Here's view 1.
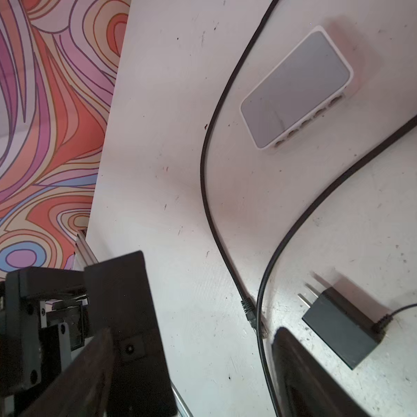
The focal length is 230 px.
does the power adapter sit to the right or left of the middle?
Right
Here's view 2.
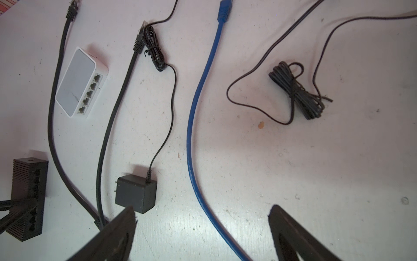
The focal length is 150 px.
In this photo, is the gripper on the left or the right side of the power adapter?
Right
